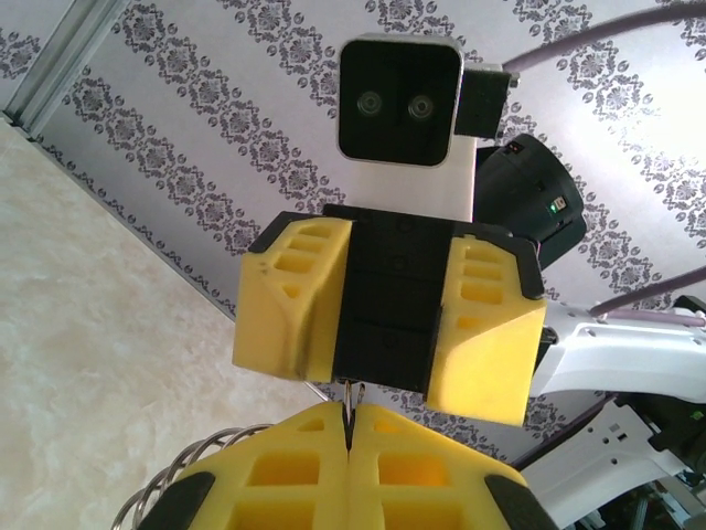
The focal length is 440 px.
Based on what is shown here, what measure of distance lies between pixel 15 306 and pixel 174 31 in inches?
16.80

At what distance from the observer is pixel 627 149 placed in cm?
62.2

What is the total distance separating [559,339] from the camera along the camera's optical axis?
29.1 centimetres

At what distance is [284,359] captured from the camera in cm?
9.8

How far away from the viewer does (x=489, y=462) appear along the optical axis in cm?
6.8

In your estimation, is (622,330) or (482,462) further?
(622,330)

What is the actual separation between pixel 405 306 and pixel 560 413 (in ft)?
2.44

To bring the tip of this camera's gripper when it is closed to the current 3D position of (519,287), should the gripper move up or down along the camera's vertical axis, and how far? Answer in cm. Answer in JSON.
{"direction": "up", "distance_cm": 2.9}

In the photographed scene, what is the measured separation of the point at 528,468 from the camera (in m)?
0.45

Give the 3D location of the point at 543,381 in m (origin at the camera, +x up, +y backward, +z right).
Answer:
(-0.079, -0.302, 0.139)

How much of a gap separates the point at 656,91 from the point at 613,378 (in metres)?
0.49

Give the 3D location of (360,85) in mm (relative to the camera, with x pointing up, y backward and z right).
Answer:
(65, -154, 5)

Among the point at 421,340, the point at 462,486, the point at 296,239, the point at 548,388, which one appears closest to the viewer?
the point at 462,486

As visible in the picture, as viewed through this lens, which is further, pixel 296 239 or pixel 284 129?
pixel 284 129

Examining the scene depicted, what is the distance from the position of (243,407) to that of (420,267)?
43.5 centimetres

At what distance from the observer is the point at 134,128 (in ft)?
2.14

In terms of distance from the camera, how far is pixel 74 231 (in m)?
0.52

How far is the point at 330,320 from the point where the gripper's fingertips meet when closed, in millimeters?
51

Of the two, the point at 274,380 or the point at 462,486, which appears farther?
the point at 274,380

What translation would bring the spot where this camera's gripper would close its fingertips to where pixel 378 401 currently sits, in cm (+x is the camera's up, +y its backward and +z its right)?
(-20.3, -68.3, 5.9)

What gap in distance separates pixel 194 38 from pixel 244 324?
0.62 m

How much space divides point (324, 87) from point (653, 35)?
44.5 centimetres

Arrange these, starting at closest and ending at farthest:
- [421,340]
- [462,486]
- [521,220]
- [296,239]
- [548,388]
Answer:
[462,486]
[296,239]
[421,340]
[521,220]
[548,388]

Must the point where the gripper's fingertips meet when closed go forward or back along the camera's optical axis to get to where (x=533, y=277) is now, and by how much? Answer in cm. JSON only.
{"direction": "forward", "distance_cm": 2.7}

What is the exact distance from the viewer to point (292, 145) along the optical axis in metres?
0.65

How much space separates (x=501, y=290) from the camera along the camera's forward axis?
11.3 centimetres

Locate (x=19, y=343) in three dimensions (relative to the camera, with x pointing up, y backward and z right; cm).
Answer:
(-6.6, -37.5, -28.6)
